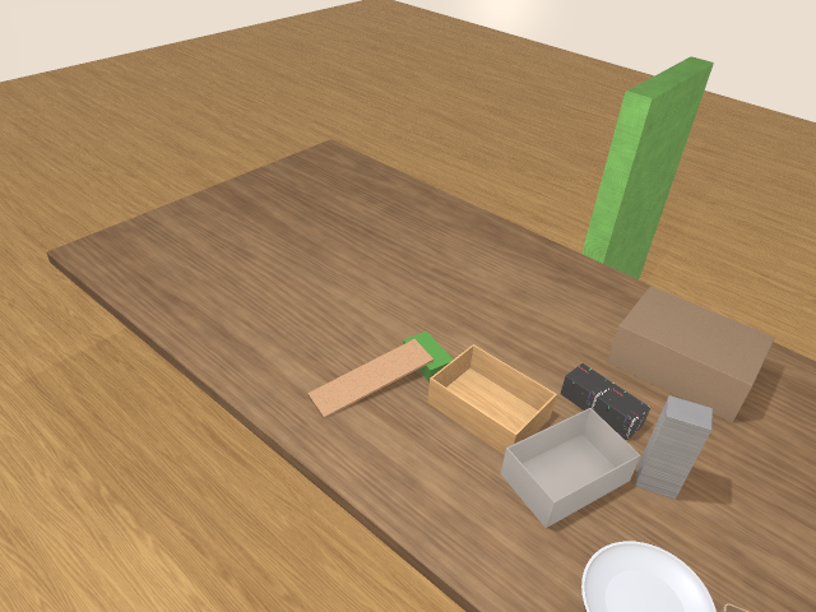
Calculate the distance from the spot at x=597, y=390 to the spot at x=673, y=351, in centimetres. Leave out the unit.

14.9

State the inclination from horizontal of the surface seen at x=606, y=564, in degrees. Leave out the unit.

24

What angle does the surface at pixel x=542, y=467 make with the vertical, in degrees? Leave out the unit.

90

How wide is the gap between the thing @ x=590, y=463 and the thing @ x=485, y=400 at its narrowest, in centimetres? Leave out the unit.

1.4

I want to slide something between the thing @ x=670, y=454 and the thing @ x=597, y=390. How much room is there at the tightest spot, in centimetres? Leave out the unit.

4.7

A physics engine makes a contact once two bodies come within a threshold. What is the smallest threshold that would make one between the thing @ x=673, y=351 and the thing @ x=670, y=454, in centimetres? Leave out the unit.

16.9

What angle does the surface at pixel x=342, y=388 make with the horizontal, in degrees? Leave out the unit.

9

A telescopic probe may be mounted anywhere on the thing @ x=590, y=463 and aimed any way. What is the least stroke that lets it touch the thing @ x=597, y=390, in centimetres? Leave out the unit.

4.2

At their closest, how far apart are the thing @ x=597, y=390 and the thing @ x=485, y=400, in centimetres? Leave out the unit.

5.6

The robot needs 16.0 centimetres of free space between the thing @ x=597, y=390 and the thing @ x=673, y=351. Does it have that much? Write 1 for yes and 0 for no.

0

